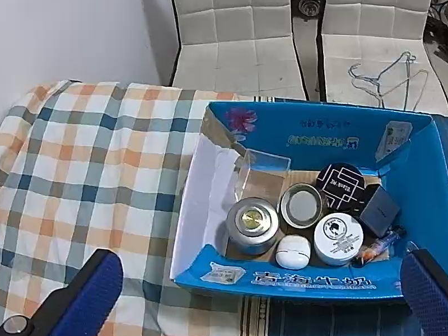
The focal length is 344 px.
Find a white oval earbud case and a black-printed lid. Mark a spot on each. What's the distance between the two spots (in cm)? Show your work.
White oval earbud case: at (291, 252), depth ≈ 43.3 cm
Black-printed lid: at (337, 238), depth ≈ 43.4 cm
Offset in the image plane ≈ 6.3 cm
Depth offset = 43.4 - 43.3 = 0.1 cm
Straight-line distance = √(offset in the image plane² + depth offset²) = √(6.3² + 0.1²) = 6.3 cm
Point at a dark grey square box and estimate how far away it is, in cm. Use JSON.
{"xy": [381, 211], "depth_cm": 44.4}
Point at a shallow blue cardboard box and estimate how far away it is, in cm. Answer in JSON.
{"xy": [444, 185], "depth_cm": 39.7}
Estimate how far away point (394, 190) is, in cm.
48.3
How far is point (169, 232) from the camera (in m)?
0.484
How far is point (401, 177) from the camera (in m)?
0.474
